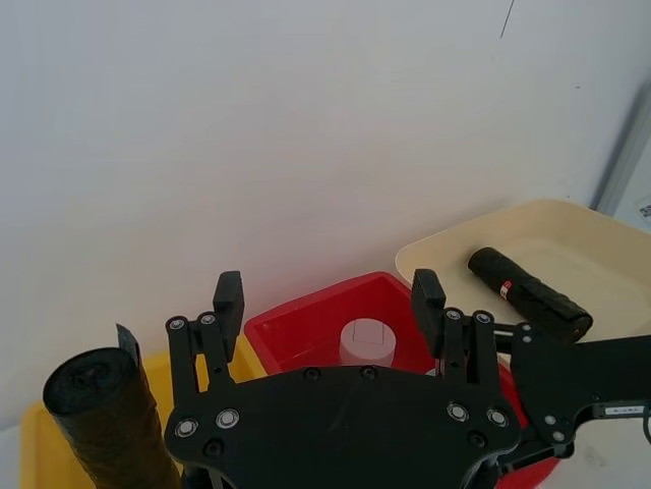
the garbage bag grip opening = 0.052 m
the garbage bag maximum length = 0.175 m
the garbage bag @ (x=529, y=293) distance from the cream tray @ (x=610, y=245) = 0.224 m
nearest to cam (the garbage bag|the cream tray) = the garbage bag
